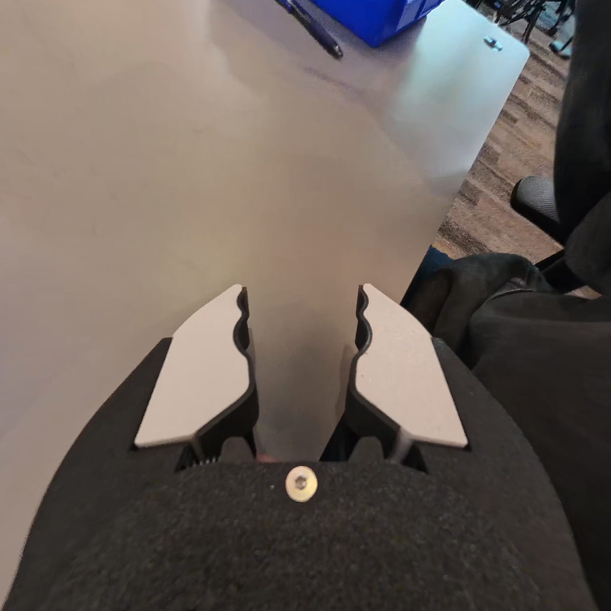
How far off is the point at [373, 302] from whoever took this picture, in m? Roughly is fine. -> Roughly 0.11 meters.
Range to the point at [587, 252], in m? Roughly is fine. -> Roughly 0.24 meters.
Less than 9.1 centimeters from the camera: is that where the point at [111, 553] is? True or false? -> True.
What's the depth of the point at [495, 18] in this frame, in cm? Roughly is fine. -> Roughly 228 centimeters.
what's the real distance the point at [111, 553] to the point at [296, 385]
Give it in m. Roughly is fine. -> Roughly 0.12 meters.
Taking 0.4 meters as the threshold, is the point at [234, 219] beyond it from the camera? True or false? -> False.
